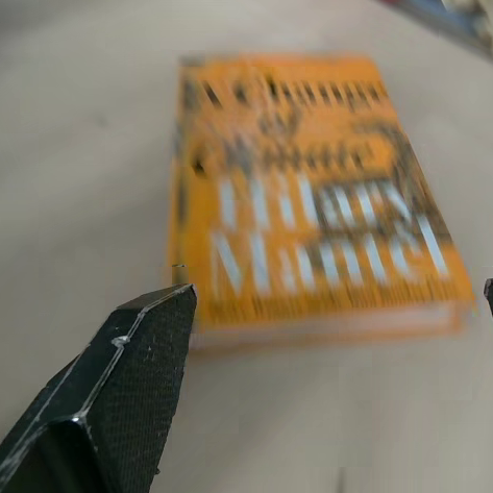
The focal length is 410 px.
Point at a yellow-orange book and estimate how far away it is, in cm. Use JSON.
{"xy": [311, 237], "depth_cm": 23.1}
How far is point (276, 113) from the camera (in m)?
0.29
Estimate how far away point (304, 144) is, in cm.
27.3
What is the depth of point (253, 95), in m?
0.30
